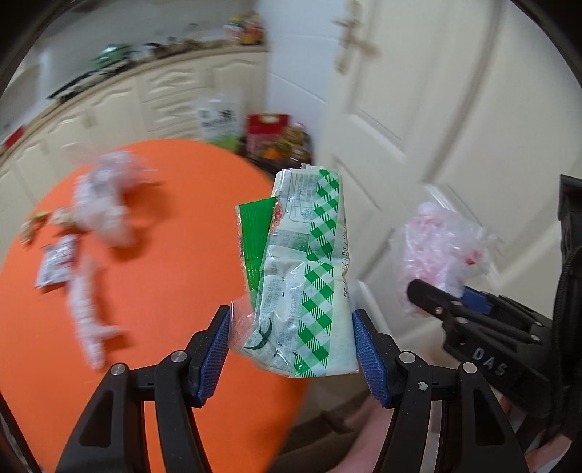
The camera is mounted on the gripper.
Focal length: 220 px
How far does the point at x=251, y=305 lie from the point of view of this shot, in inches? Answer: 4.4 inches
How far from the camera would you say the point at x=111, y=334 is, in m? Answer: 0.141 meters
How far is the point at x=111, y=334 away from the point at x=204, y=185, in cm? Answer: 19.6 centimeters
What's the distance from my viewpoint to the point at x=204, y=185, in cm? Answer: 25.3 centimeters
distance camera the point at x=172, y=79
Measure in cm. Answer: 89.2 centimeters
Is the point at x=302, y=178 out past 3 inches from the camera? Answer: yep
